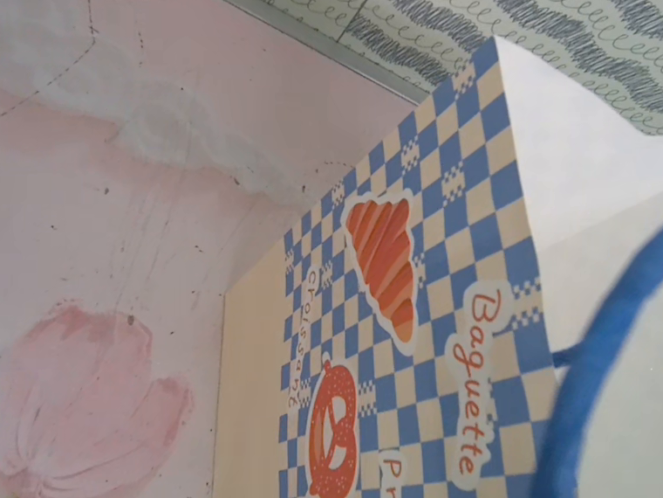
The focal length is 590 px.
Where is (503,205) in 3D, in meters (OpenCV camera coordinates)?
(0.053, -0.013, 0.178)

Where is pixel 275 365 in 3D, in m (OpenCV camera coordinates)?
(-0.030, 0.058, 0.322)

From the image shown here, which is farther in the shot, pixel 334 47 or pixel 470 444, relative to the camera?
pixel 334 47

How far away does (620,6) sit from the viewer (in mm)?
486

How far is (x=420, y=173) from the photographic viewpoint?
0.225 metres

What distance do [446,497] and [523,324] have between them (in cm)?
5.7

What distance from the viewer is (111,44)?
444 mm

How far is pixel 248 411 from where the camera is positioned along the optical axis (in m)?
0.346

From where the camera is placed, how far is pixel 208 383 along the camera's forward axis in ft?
1.296

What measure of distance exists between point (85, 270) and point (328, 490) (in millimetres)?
222

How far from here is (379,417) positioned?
0.222 meters

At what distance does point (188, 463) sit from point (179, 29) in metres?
0.313

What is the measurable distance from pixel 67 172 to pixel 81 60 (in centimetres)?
8.7

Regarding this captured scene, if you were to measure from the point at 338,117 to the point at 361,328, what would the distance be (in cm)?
31.3

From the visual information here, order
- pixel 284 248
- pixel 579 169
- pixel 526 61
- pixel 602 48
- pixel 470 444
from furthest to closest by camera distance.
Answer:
pixel 602 48
pixel 284 248
pixel 579 169
pixel 526 61
pixel 470 444

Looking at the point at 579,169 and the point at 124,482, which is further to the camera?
the point at 124,482

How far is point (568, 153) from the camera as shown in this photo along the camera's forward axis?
0.213m

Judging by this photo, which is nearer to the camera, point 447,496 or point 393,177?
point 447,496

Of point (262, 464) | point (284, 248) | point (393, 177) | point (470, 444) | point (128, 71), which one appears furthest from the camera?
point (128, 71)

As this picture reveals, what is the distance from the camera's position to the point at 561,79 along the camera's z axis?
20.5 cm

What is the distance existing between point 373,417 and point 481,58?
12.9 centimetres

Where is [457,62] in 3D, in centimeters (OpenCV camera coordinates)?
(12.6, -17.4, 56.9)

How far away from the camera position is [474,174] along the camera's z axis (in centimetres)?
19.5
